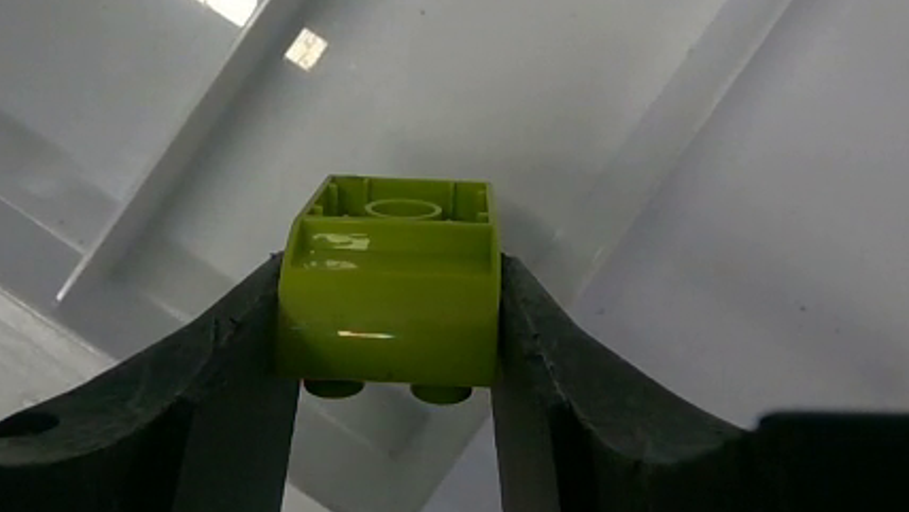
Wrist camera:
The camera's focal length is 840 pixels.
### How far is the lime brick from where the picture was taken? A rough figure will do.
124 mm

